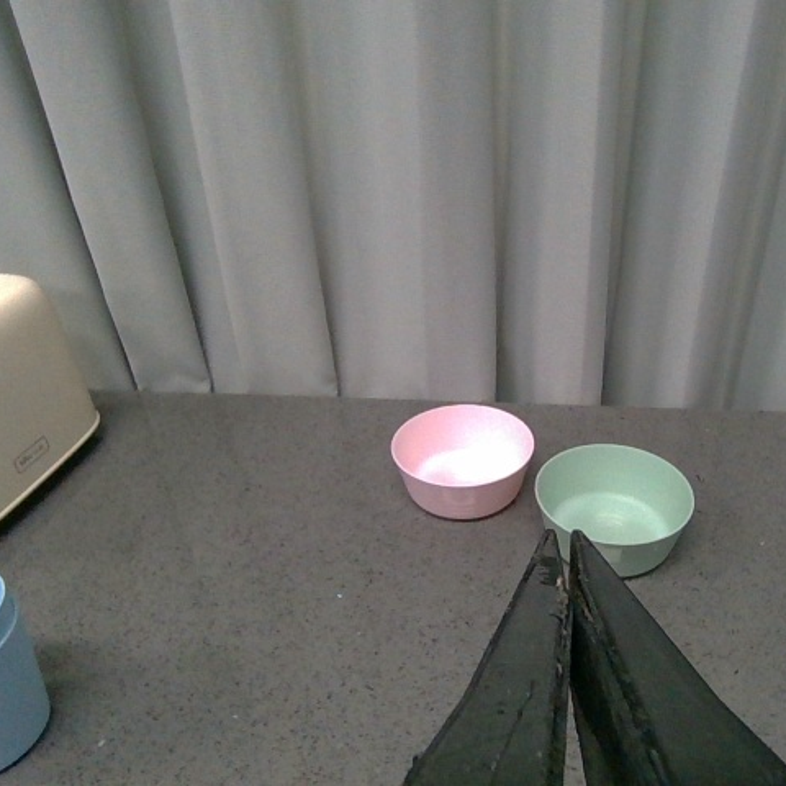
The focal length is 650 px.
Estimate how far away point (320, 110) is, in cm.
57.0
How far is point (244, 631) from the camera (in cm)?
43.9
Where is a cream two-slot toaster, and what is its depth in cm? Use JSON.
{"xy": [30, 410], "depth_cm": 54.4}
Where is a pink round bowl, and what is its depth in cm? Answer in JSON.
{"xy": [460, 454], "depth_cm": 60.2}
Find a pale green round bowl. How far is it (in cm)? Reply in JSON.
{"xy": [624, 495], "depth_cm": 54.4}
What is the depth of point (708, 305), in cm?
64.2
